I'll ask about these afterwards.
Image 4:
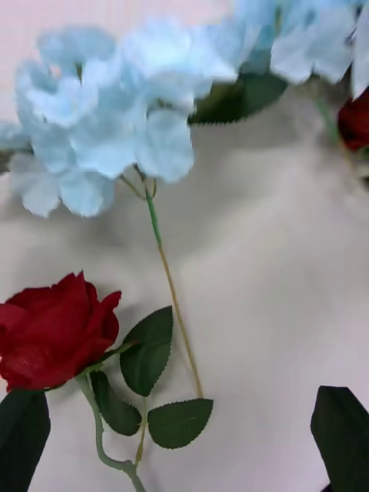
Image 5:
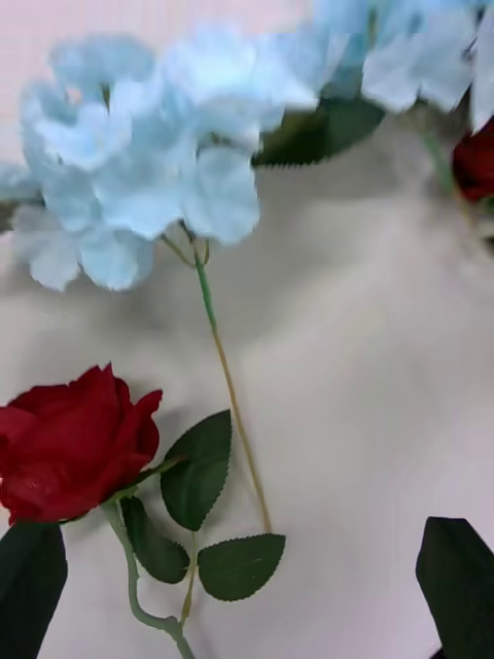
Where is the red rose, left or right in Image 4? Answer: left
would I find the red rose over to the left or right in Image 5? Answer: left
